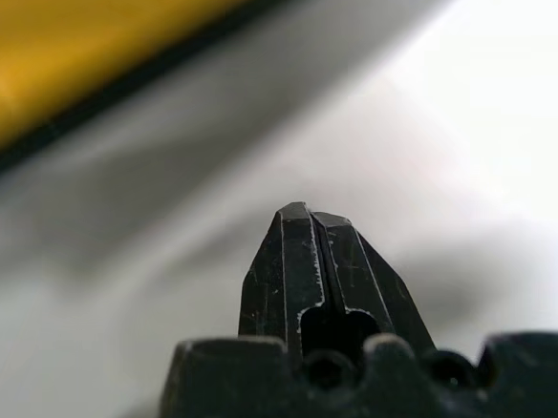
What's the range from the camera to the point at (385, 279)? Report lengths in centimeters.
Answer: 7 cm.
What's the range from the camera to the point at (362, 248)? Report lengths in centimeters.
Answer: 8 cm.
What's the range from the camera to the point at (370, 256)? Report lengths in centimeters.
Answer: 7 cm.
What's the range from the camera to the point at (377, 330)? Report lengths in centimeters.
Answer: 6 cm.
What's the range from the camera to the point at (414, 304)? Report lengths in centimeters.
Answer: 7 cm.
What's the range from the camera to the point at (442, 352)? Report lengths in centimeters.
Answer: 6 cm.
